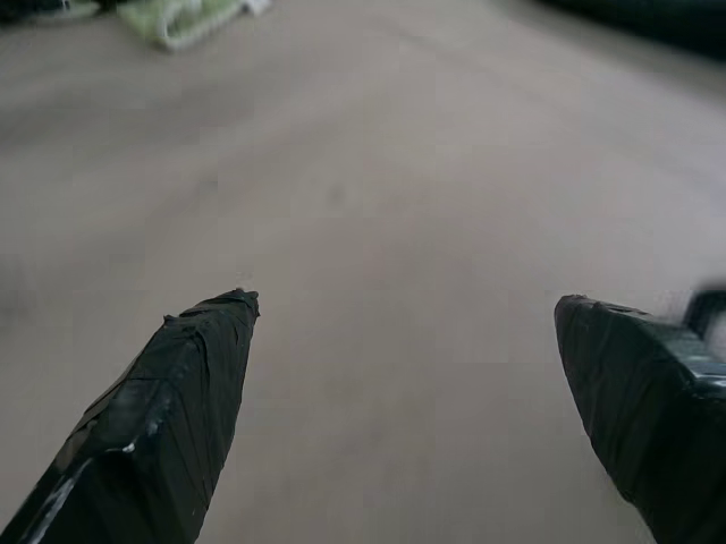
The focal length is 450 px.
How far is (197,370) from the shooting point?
0.070 meters

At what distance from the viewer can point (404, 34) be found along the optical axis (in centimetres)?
33.9

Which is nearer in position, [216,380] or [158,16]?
[216,380]

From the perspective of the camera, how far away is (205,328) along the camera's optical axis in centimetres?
7.7

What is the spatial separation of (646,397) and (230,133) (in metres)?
0.266

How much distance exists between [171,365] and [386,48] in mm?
322

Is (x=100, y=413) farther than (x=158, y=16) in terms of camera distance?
No

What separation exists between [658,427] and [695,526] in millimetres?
13

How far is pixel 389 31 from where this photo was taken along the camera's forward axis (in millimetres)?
345

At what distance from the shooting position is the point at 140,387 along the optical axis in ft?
0.204

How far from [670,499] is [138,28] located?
0.450 metres

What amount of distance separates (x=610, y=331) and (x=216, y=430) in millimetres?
72

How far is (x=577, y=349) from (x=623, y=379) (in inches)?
0.65

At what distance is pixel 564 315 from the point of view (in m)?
0.098

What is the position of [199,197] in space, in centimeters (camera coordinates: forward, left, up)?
(24.4, 8.7, 4.0)

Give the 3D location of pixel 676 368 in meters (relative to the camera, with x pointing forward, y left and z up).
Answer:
(0.064, -0.046, -0.014)

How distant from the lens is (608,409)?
78mm

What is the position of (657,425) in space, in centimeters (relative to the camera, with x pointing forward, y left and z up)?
(6.6, -4.5, -2.3)

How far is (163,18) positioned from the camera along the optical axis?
36.7 cm

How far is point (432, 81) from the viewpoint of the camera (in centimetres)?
29.8
